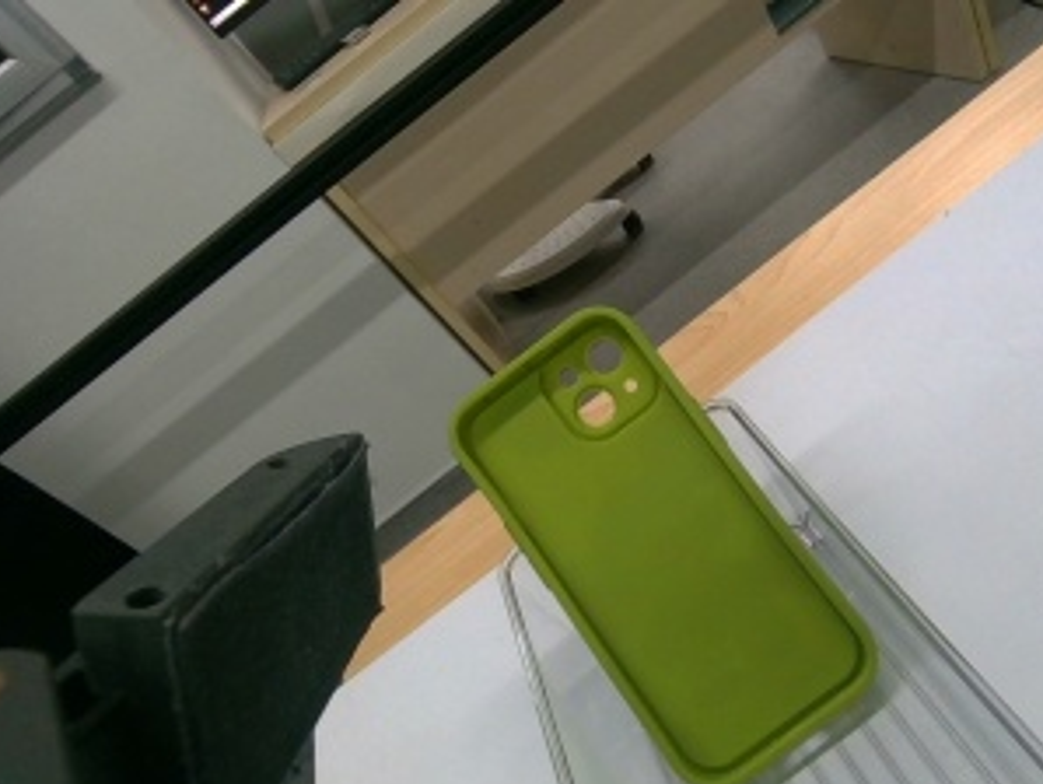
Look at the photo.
Pushed sideways the short way to the frame's border, which border does the green case at (719, 624) hit, left or right?
A: left
B: right
=> B
Which direction, right or left, would a camera pan that heads toward the green case at (719, 624)?
A: left
B: right
=> B
